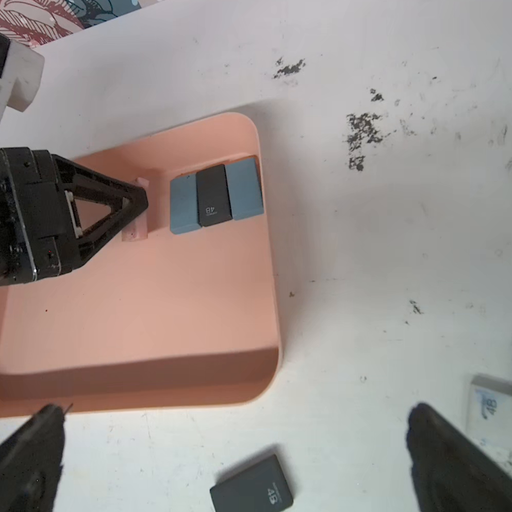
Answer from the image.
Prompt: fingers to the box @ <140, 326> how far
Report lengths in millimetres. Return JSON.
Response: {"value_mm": 192}

